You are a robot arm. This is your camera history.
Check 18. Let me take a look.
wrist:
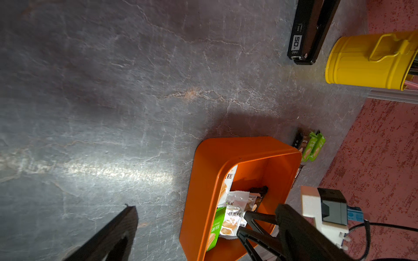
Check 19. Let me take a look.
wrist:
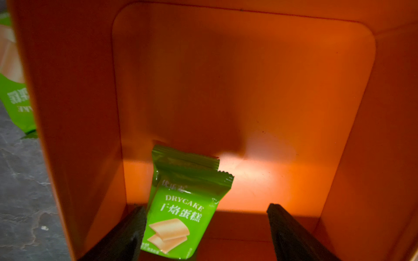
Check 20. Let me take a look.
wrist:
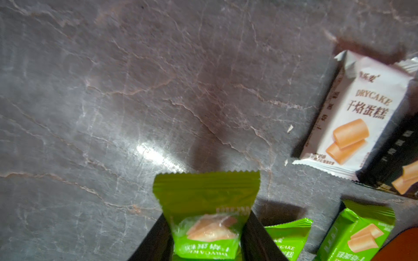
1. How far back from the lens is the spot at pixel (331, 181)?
~136 mm.
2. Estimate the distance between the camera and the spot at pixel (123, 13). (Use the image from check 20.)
~93 mm.
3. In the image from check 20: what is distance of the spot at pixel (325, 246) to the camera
~151 mm.
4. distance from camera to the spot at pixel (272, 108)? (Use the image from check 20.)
~114 mm.
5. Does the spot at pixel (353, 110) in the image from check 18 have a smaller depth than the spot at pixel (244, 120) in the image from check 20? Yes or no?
No.
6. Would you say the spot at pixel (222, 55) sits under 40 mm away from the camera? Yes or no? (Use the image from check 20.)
No.
